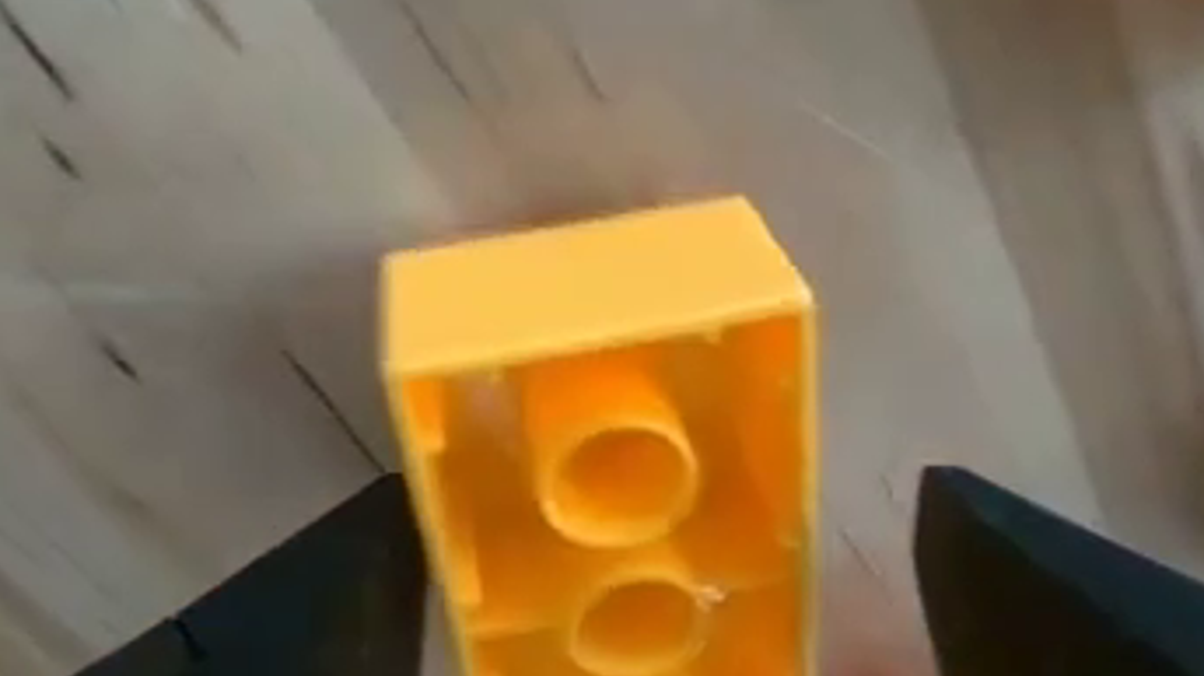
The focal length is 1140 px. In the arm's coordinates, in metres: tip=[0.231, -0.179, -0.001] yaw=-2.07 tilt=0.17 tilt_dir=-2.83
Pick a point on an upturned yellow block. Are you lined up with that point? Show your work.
Upturned yellow block: pixel (610, 530)
Where the gripper would land: (680, 515)
Offset right in the picture ≈ -0.010 m
Offset up in the picture ≈ 0.009 m
Picture right, in the arm's axes = (cos(yaw), sin(yaw)) = (cos(-2.07), sin(-2.07)) = (-0.479, -0.878)
Picture up, in the arm's axes = (-sin(yaw), cos(yaw)) = (0.878, -0.479)
Move = offset right · picture right + offset up · picture up = -0.010 · (-0.479, -0.878) + 0.009 · (0.878, -0.479) = (0.013, 0.004) m
Target = tip + move = (0.231, -0.179) + (0.013, 0.004) = (0.244, -0.175) m
Distance to move = √(0.013² + 0.004²) = 0.014 m
Lined up (within 0.02 m)? 0.014 < 0.02, so yes
